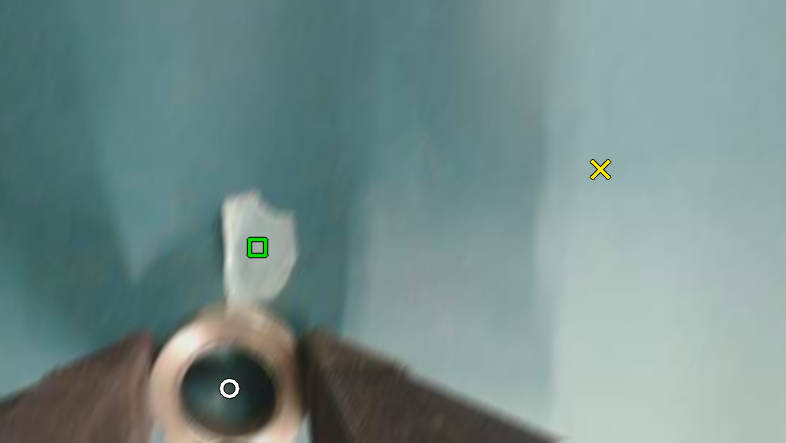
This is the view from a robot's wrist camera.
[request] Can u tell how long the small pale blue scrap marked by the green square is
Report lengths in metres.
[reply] about 0.017 m
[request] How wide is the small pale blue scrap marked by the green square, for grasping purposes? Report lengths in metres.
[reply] about 0.012 m
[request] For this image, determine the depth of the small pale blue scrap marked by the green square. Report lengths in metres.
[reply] about 0.166 m
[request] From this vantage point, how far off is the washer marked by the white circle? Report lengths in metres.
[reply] about 0.178 m
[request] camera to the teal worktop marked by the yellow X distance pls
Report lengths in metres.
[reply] about 0.164 m
